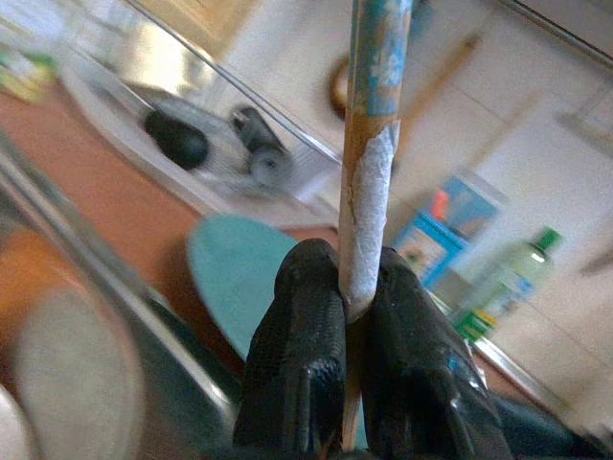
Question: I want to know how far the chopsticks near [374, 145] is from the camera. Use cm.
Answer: 6.2 cm.

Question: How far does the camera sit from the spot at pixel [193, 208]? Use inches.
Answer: 14.8 in.

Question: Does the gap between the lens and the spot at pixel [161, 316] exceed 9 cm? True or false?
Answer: True.

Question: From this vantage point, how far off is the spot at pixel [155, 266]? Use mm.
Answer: 263 mm.

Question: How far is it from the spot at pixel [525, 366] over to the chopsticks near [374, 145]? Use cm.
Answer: 77.1 cm.

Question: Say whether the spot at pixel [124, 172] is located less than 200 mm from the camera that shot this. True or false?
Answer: False.

